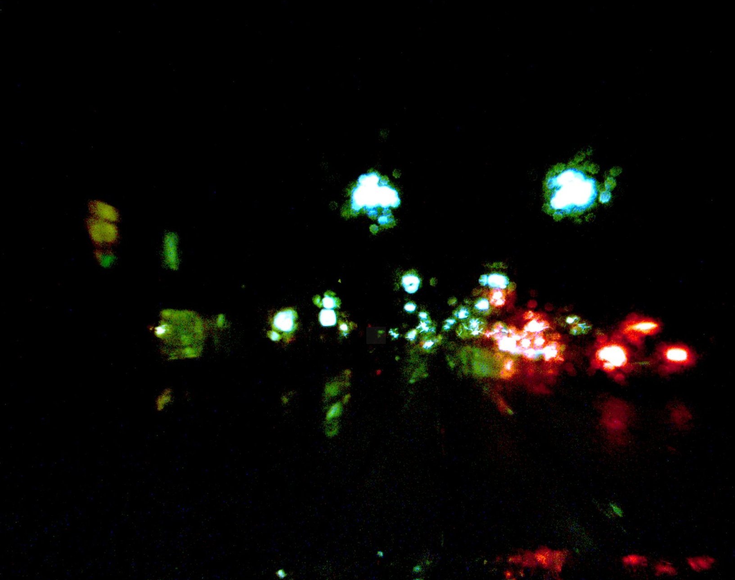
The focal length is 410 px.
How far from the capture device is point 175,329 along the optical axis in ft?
69.3

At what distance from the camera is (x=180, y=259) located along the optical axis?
882 inches

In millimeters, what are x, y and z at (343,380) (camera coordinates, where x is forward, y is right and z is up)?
(18011, -1060, -3952)

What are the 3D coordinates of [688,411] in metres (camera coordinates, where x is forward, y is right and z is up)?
(8.91, 7.89, -2.94)

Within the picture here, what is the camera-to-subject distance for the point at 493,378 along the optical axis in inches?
611

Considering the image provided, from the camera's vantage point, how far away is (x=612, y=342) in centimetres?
997

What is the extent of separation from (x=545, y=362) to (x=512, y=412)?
17218mm

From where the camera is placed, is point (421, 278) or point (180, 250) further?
point (421, 278)

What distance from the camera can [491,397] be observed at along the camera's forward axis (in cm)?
1068

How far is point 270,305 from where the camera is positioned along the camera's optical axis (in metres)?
32.6

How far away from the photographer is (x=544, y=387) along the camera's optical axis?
12000mm

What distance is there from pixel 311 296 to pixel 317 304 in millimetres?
2185

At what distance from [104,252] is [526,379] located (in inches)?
670

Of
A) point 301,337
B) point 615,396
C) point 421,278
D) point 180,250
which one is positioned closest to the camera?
point 615,396

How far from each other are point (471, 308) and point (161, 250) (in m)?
45.3

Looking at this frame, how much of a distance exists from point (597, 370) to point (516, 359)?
1818cm

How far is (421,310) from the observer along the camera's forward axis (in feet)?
192

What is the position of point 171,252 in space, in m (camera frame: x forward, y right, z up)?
(24.18, -10.35, 1.86)

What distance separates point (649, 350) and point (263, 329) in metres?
26.1

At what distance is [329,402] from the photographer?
463 inches

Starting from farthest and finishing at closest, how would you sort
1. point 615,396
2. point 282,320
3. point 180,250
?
1. point 282,320
2. point 180,250
3. point 615,396

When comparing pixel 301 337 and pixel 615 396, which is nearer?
pixel 615 396
